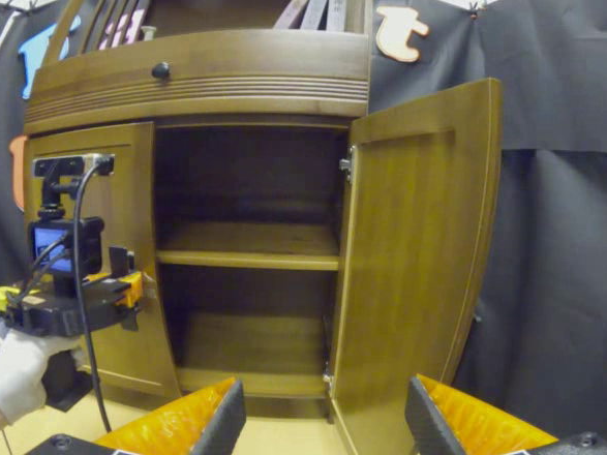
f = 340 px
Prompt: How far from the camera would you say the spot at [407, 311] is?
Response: Around 26.6 cm

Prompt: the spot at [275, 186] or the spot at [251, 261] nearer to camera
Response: The spot at [251, 261]

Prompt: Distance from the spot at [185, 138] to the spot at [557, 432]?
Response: Around 128.8 cm

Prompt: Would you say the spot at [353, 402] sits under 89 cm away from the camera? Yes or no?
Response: Yes

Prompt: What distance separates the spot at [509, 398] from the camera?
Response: Around 72.7 cm

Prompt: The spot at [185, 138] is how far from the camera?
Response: Around 73.5 cm

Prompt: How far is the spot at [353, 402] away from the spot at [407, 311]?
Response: Around 25.2 cm

